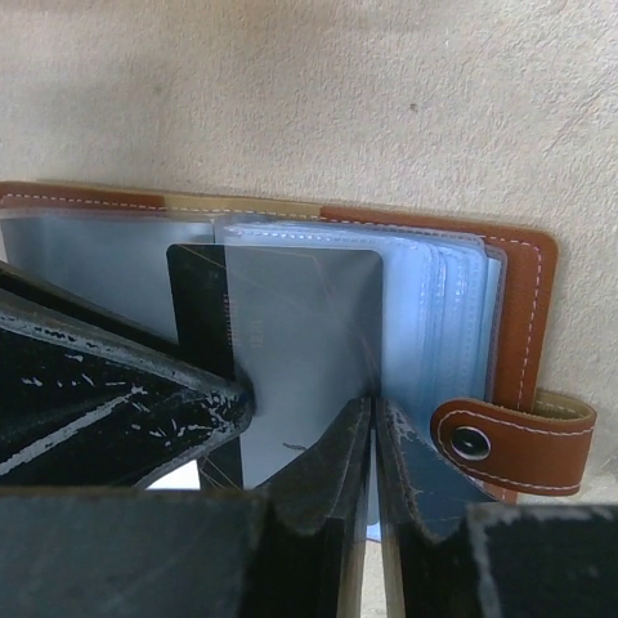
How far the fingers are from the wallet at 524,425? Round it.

0.04 meters.

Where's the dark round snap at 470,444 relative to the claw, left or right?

Going by the photo, right.

